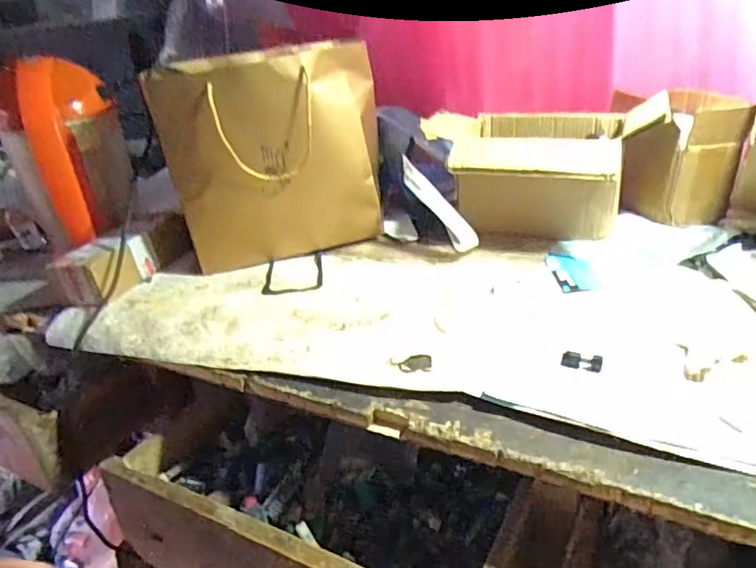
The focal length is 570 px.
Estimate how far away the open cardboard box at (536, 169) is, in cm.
79.1
